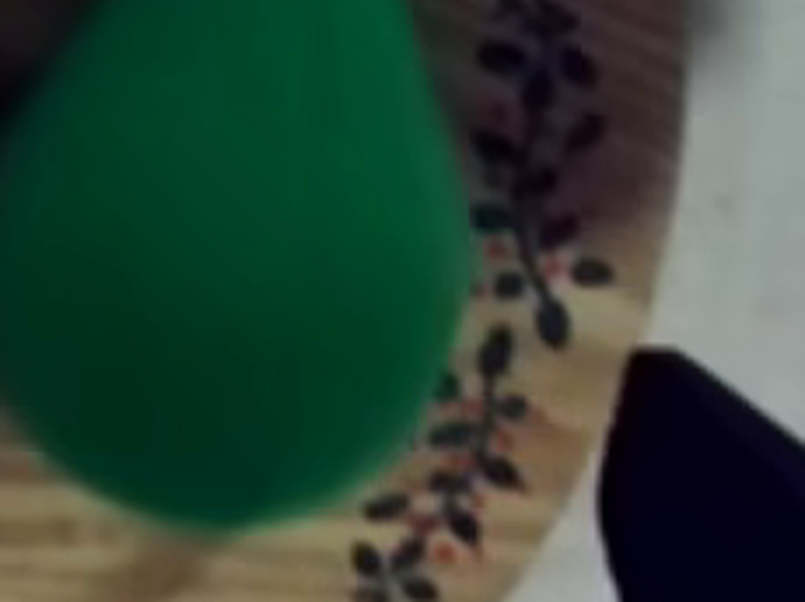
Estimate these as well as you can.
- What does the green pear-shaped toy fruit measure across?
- 5.4 cm wide.
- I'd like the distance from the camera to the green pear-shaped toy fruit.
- It's roughly 14.7 cm from the lens.
